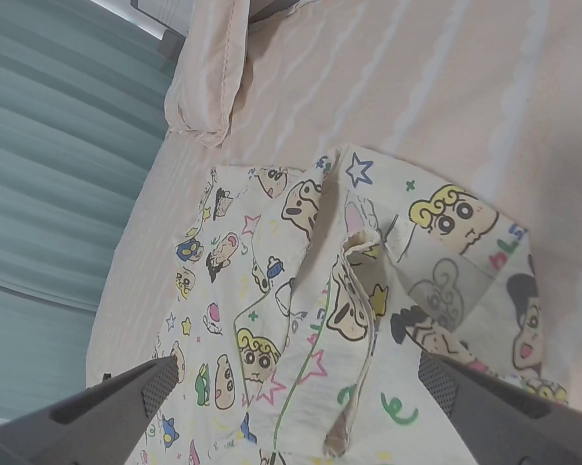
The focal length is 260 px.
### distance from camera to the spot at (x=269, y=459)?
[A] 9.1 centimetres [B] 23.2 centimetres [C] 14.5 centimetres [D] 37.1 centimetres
[C]

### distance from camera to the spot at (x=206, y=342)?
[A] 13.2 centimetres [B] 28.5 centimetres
[B]

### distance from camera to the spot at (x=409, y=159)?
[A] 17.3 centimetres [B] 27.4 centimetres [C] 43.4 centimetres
[A]

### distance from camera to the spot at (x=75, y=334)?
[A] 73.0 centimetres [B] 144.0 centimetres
[B]

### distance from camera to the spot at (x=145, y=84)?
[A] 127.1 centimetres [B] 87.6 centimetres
[A]

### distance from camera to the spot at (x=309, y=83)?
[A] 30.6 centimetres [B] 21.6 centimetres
[A]

